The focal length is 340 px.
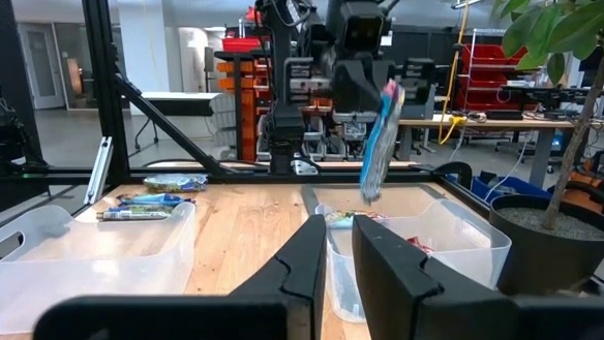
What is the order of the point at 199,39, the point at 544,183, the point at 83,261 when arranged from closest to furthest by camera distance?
the point at 83,261
the point at 544,183
the point at 199,39

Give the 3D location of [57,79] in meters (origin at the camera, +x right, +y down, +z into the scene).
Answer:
(-3.154, -1.173, 4.310)

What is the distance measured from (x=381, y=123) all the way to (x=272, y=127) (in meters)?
0.42

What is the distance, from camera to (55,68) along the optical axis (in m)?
4.27

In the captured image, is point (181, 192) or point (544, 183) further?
point (544, 183)

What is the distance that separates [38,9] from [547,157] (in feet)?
18.96

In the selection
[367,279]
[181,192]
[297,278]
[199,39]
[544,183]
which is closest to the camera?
[297,278]

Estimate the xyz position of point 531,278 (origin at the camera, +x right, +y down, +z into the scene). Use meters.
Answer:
(0.253, 0.120, 0.364)

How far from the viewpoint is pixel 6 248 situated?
1.326ft

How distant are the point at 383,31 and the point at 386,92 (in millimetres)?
113

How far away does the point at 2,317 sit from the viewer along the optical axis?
31.5 cm

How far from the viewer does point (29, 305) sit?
0.31 meters

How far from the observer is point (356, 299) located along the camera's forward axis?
0.38m

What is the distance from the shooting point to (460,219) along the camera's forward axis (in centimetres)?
44.6

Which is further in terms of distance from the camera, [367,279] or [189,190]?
[189,190]

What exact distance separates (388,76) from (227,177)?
0.47 m

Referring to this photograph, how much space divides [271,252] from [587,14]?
1.368ft

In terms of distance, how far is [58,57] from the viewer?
4.24 m

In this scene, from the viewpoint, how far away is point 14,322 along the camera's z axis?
31.8cm

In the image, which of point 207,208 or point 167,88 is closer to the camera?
point 207,208

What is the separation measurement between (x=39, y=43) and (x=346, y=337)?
535.2 centimetres

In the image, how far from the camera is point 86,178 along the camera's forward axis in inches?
27.35

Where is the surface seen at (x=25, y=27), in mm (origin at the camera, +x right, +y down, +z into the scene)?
(-3386, -1747, 4096)
